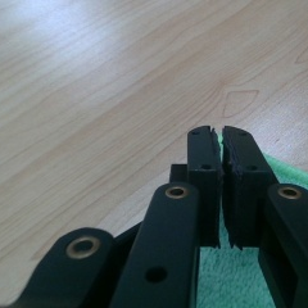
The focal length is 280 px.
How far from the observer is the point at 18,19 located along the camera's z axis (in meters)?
0.23

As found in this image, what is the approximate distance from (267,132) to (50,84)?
14.3cm

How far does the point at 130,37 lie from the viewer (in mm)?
206

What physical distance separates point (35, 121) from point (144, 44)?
89 mm

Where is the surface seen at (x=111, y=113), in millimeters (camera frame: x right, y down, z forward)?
(-26, -25, 178)

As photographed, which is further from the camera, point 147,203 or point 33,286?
point 147,203

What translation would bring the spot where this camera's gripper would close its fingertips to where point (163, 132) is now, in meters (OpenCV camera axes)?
(-0.016, -0.008, 0.061)

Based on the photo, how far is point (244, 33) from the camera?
0.19 metres

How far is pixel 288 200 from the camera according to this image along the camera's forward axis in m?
0.07

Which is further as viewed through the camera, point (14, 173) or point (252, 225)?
point (14, 173)

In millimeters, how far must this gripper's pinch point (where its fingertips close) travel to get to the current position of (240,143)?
14

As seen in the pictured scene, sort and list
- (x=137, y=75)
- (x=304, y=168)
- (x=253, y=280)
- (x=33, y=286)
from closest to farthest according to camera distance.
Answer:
1. (x=33, y=286)
2. (x=253, y=280)
3. (x=304, y=168)
4. (x=137, y=75)

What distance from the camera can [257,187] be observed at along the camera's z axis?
78mm

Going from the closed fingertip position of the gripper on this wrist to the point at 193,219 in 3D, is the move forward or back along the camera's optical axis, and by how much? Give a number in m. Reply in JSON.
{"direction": "back", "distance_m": 0.040}

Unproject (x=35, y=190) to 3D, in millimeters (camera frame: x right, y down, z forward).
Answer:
(-63, 20, 162)

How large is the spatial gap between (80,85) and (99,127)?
3.7 cm

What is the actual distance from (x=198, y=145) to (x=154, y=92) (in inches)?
3.63

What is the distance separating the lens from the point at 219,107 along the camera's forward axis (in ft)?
0.55

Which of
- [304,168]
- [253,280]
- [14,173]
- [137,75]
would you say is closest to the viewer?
[253,280]

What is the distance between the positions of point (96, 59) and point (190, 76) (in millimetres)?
67

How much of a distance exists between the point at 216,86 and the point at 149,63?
49 millimetres

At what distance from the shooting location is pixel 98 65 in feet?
0.65

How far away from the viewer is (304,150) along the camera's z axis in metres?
0.15

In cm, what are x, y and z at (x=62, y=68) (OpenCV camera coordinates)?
(-6.1, -5.8, 20.1)

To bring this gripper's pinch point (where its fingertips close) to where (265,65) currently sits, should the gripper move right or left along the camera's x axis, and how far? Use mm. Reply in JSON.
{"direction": "right", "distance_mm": 53}

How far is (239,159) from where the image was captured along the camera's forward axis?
84 millimetres

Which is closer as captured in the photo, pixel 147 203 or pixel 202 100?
pixel 147 203
